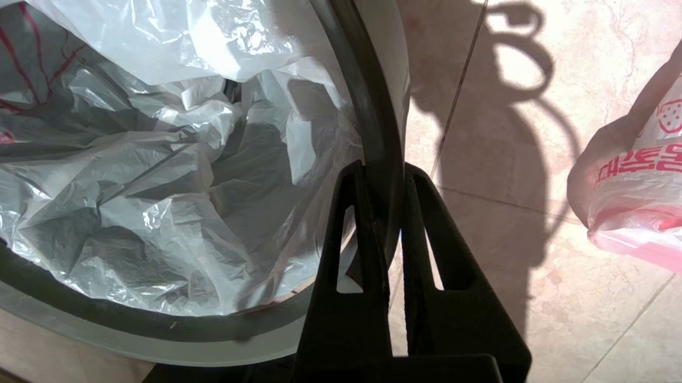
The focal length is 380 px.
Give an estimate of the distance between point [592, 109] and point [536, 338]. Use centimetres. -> Approximately 32.7 centimetres.
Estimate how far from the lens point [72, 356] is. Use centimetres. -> Approximately 84.8 centimetres.
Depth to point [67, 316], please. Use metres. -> Approximately 0.192 metres.
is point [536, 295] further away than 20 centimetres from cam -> Yep.
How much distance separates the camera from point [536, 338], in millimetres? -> Approximately 511 millimetres.
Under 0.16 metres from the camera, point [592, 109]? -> Nope.
